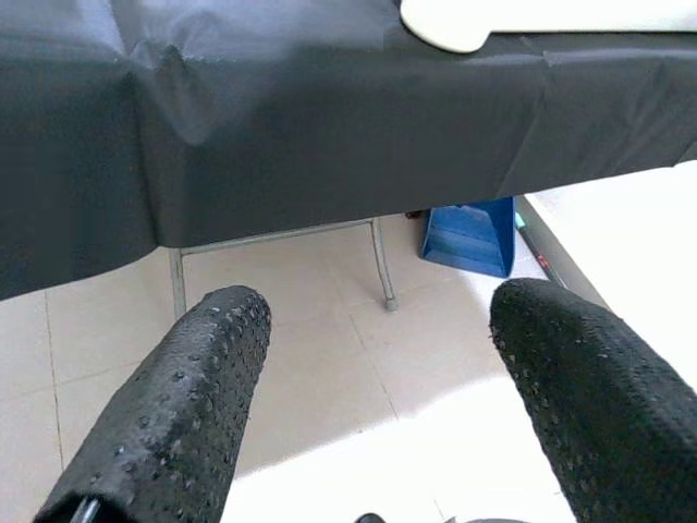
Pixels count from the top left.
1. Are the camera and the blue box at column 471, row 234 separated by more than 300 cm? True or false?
false
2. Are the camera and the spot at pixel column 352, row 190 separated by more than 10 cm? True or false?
true
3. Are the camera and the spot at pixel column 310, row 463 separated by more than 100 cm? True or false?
false
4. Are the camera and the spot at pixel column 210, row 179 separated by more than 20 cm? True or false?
true
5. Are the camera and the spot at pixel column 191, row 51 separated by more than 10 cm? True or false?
true
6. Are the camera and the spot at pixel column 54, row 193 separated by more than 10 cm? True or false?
true
